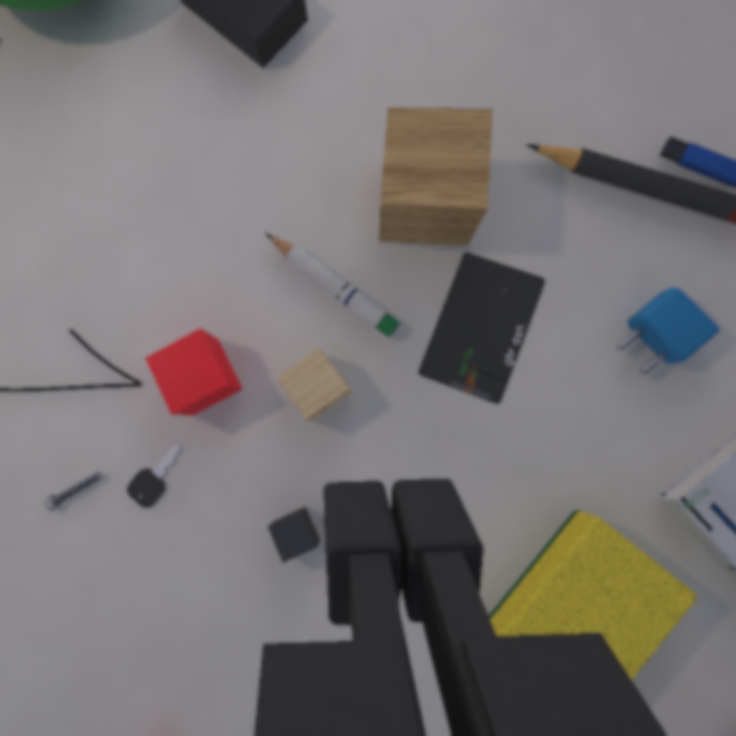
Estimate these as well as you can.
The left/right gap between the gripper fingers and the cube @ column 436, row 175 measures 5.6 cm right.
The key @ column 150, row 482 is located 27.7 cm from the end effector's fingertips.
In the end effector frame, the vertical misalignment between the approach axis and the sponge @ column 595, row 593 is 14.9 cm down.
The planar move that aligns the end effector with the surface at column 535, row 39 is 13.7 cm right and 14.6 cm up.
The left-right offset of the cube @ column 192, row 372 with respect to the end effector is 8.3 cm left.
